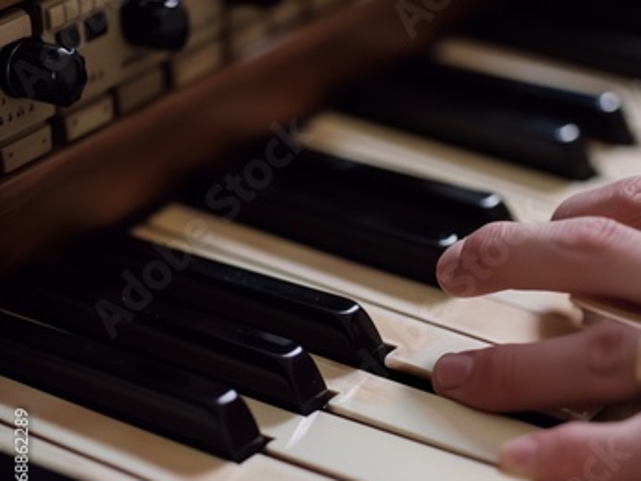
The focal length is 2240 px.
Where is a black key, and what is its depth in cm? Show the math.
Location: (238, 299)
Opposite edges: (78, 251), (387, 348)
Apparent size = √((387 − 78)² + (348 − 251)²) = 324 px
Actual size ≈ 8.1 cm
Depth = focal length × actual size ÷ apparent size = 2240 × 8.1 ÷ 324 = 56.0 cm
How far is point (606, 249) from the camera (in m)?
0.54
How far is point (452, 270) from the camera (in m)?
0.56
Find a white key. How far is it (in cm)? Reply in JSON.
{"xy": [515, 177], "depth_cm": 65.7}
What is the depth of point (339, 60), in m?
0.69
